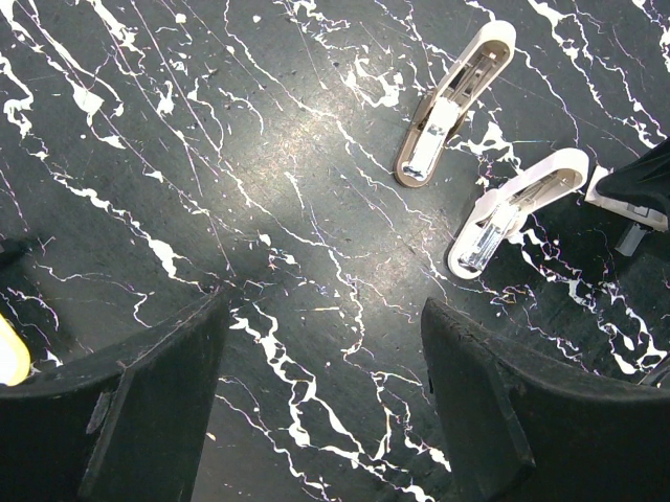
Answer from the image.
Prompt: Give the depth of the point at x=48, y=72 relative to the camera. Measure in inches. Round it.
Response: 10

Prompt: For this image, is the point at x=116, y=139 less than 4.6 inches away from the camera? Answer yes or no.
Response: No

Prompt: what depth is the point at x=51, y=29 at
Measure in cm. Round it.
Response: 25

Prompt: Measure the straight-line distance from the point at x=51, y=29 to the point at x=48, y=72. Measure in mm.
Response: 26

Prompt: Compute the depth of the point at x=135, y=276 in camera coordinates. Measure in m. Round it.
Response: 0.28

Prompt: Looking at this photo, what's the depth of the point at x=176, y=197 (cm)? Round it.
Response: 27

